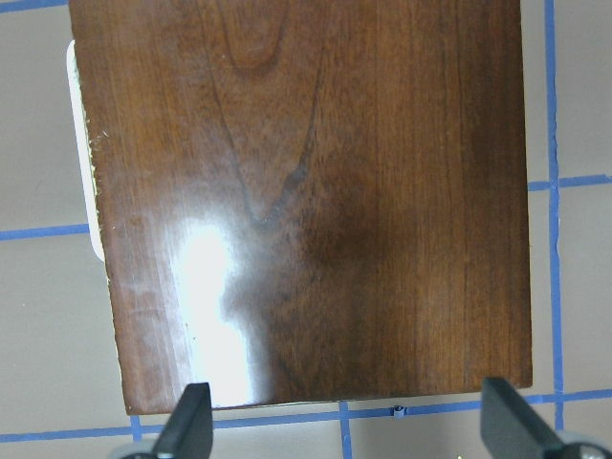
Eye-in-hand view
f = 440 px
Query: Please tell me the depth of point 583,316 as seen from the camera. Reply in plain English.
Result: Point 583,316 sits 49.3 centimeters from the camera.
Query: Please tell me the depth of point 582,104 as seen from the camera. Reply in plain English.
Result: Point 582,104 sits 46.6 centimeters from the camera.
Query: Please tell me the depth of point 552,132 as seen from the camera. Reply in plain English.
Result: Point 552,132 sits 46.9 centimeters from the camera.
